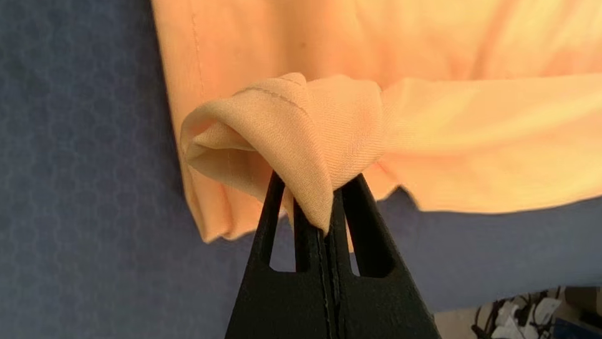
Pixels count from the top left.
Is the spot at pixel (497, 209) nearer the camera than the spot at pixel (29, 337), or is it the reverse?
the spot at pixel (29, 337)
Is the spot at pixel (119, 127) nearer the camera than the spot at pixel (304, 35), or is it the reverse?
the spot at pixel (119, 127)
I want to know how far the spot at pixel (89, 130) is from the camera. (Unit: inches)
5.0 inches
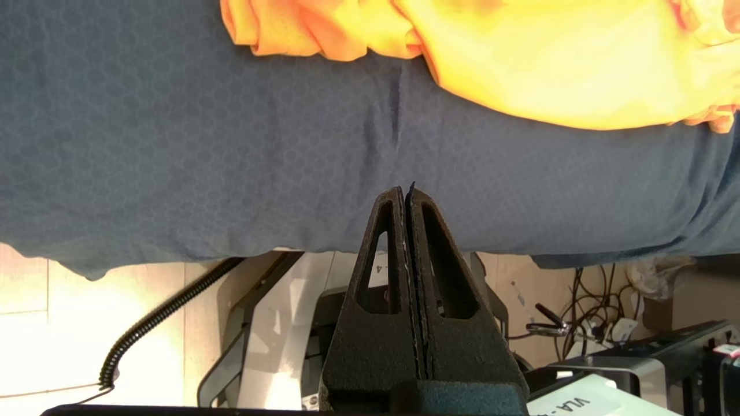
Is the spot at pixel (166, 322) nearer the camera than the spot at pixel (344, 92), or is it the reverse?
the spot at pixel (344, 92)
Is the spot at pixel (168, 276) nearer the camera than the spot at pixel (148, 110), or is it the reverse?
the spot at pixel (148, 110)
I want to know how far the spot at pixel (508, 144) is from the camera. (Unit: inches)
10.8 inches
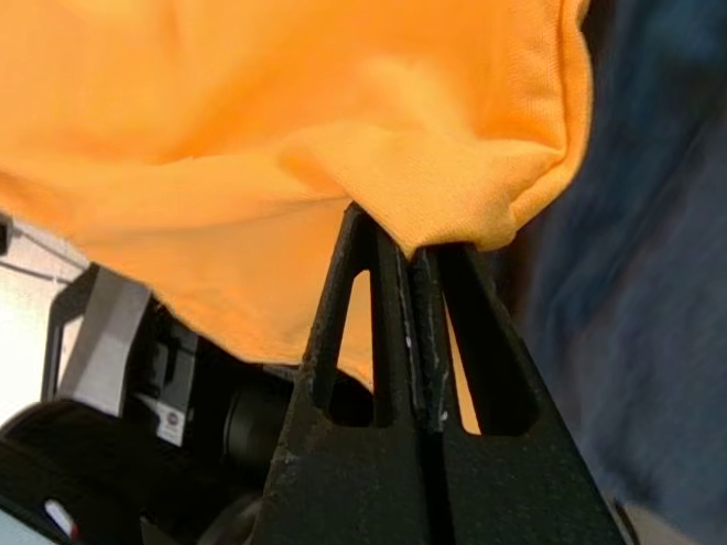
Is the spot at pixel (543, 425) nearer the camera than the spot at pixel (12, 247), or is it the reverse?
the spot at pixel (543, 425)
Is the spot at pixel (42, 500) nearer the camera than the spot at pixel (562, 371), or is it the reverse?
the spot at pixel (562, 371)
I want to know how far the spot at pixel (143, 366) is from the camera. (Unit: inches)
27.1 inches
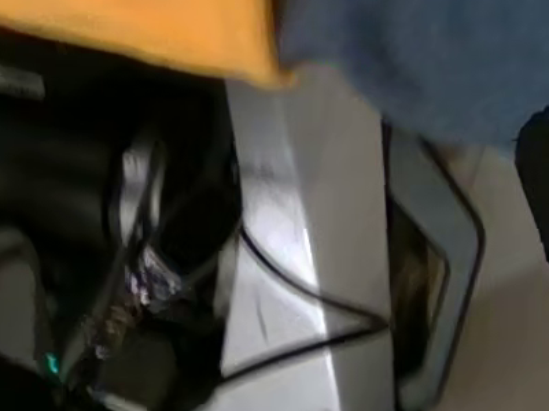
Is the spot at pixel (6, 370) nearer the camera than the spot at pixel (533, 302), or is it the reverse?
the spot at pixel (6, 370)
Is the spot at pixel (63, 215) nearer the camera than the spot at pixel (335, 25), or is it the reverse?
the spot at pixel (335, 25)
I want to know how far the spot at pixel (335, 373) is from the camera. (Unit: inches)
22.4 inches
